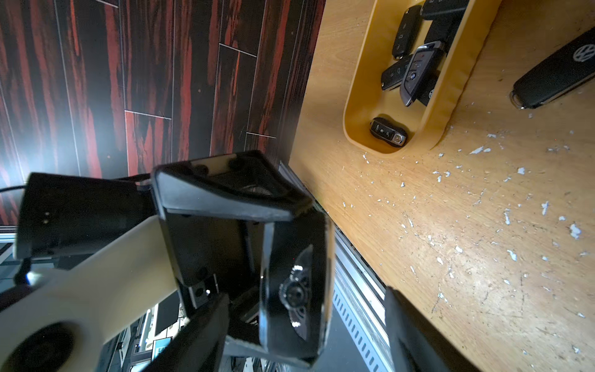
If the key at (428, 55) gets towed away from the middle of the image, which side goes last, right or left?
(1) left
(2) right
(1)

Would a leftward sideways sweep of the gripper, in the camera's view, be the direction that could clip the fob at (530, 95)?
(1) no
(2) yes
(1)

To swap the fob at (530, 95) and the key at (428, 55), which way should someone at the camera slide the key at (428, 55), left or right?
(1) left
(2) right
(2)

